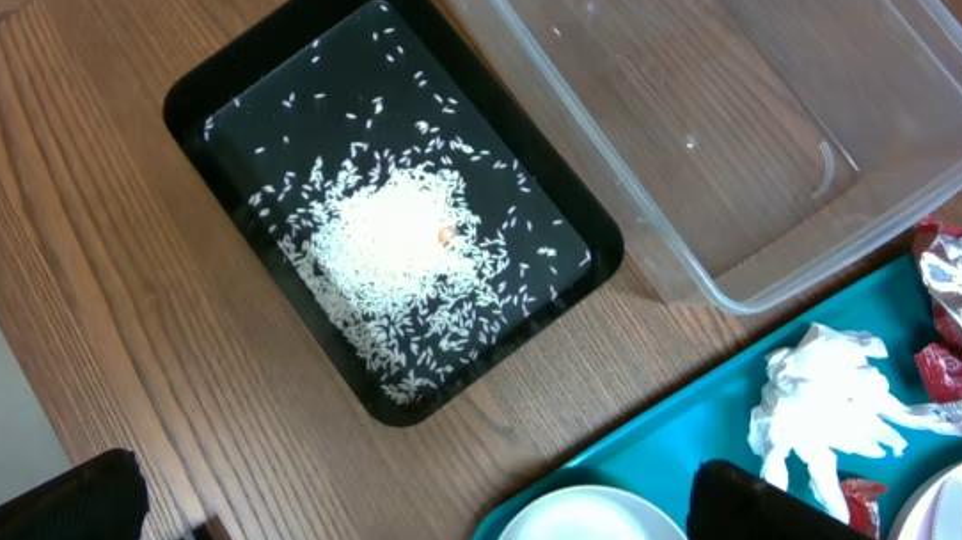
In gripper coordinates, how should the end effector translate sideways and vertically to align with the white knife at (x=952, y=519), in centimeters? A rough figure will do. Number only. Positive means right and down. 31, 20
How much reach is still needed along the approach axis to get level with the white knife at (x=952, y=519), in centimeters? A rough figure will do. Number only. 17
